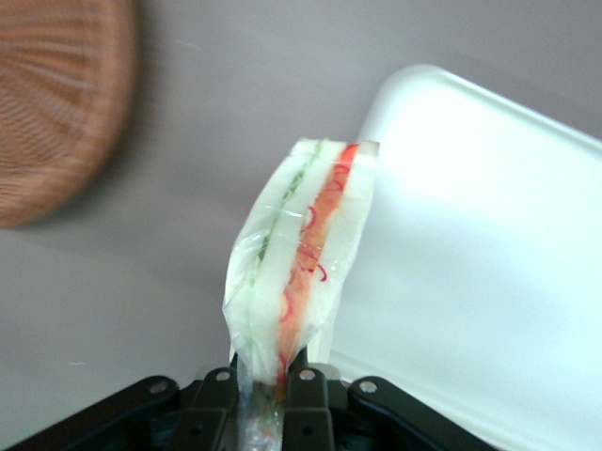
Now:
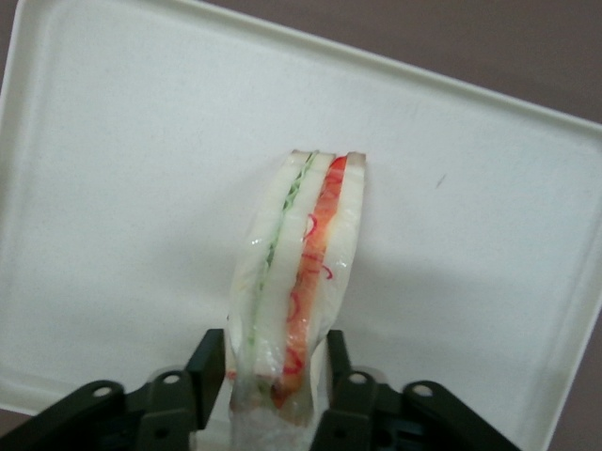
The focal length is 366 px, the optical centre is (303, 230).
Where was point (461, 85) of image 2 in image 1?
out of view
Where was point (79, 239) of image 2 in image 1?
[374, 258]
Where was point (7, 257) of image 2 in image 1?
hidden
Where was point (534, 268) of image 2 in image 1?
out of view
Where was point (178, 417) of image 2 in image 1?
on the gripper
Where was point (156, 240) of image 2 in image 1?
[431, 267]
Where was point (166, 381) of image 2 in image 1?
on the gripper
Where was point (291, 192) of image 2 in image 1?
moved
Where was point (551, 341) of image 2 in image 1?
out of view
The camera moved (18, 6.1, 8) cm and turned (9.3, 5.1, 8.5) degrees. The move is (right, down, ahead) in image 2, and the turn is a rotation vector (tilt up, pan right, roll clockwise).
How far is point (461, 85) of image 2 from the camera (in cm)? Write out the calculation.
Match in image 1: out of view, so can't triangulate
Estimated depth ≈ 21.6 cm
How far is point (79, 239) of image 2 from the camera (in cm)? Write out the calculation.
Match in image 1: (374, 258)
Lens distortion: small
Without the rotation = (374, 258) rotated by (-9.3, -5.1, -8.5) degrees = (350, 309)
Parallax in x = 350 - 79 = 271 px
Pixels from centre = 350 - 303 = 47 px
Depth = (focal length × move right - pixels from centre × move ahead) / parallax = (366 × 18 - 47 × 8) / 271 = (6588 - 376) / 271 = 6212 / 271 = 22.9 cm
